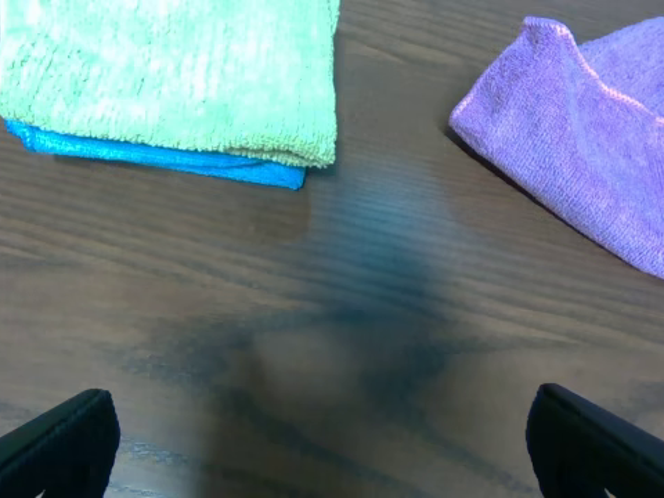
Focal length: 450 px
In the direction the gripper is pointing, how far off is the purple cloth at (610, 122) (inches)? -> 7.4 inches.
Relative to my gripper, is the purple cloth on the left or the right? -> Right.
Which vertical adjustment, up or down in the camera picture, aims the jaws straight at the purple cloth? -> Up.
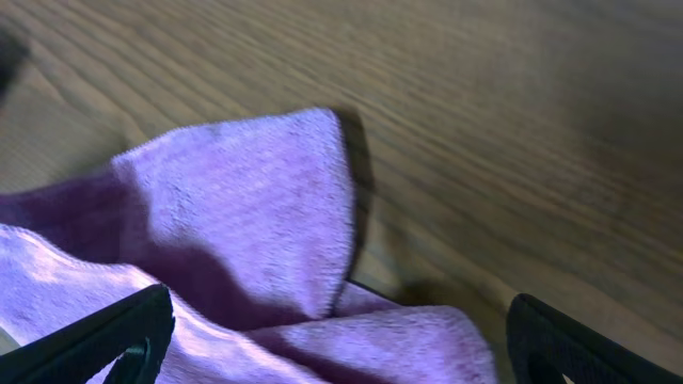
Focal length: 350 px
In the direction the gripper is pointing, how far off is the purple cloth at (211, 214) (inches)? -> 4.3 inches.
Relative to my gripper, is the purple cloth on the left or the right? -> Left.
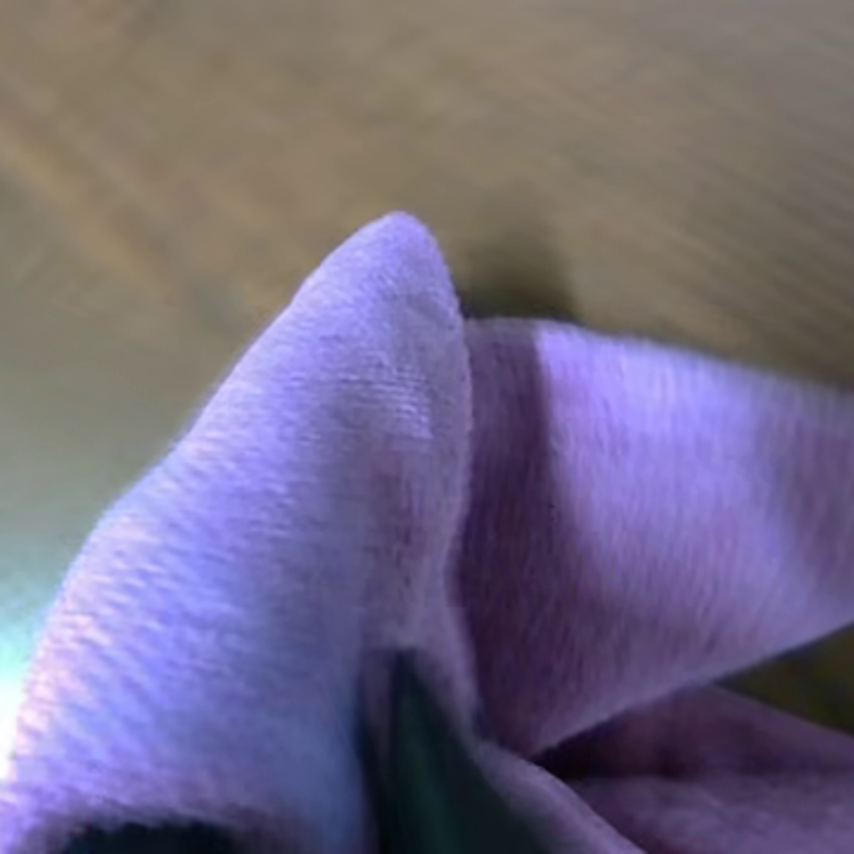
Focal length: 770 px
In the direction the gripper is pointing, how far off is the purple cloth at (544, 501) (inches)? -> 2.7 inches.
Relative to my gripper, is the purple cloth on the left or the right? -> Right.
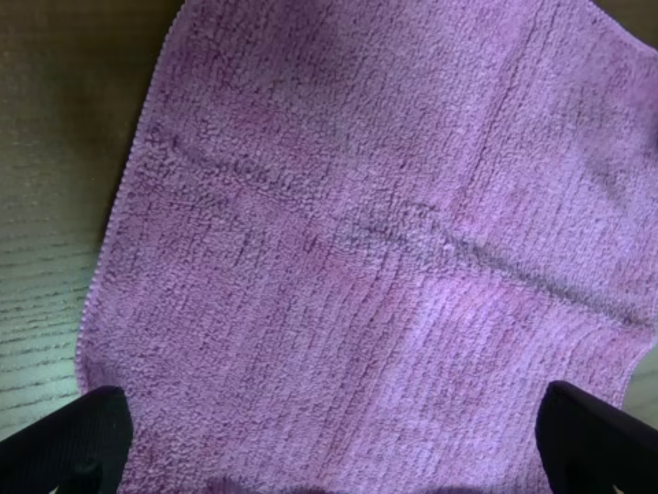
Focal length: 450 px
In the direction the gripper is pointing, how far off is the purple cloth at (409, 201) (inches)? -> 4.7 inches.
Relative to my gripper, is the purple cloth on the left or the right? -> Right.
